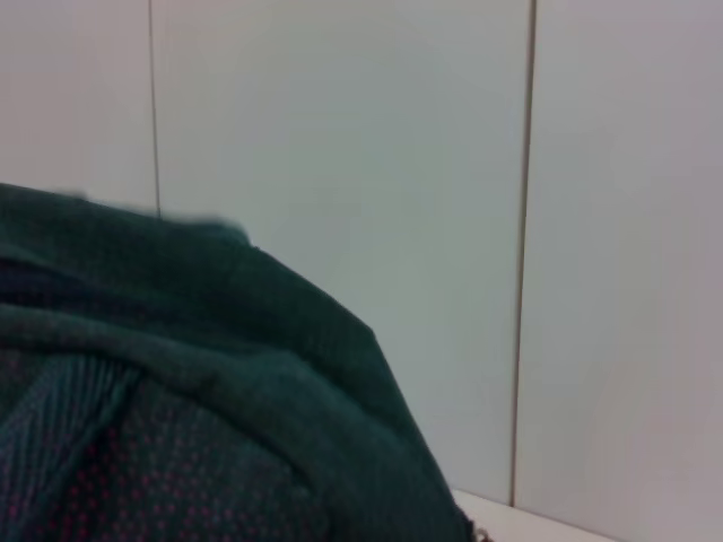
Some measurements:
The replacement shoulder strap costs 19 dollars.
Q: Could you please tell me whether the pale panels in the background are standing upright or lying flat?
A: Standing upright
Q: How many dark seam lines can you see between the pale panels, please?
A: There are two dark seam lines.
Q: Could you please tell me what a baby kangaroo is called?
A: A baby kangaroo is called a joey.
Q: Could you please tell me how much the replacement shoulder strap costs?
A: 19 dollars
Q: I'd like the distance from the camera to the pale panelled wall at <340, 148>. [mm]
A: ~544 millimeters
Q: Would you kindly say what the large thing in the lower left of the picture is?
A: A dark green fabric item
